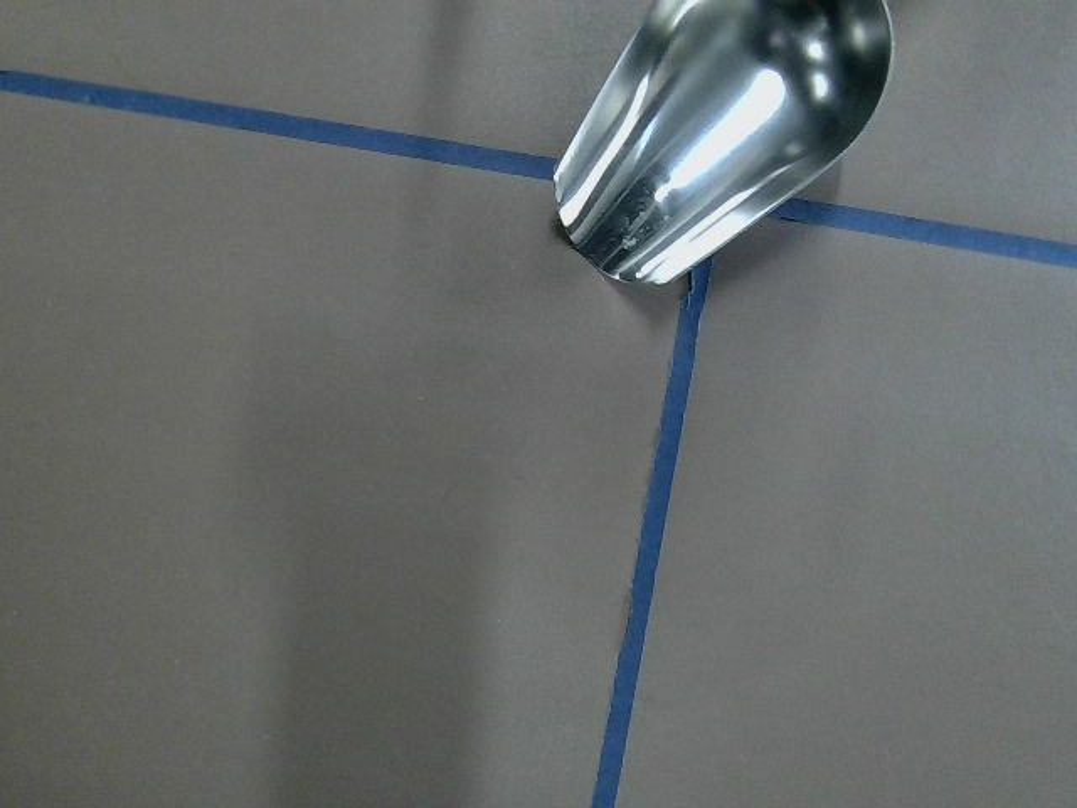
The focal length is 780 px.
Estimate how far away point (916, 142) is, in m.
0.346
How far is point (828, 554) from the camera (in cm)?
34.9
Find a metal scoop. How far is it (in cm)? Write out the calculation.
Pixel: (726, 120)
Edges: (617, 59), (814, 180)
Size in pixels = sqrt((814 - 617)^2 + (180 - 59)^2) = 231 px
True size ≈ 9.5 cm
Depth = focal length * true size / size in pixels = 780 * 9.5 / 231 = 32.1 cm
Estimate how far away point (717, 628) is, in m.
0.351
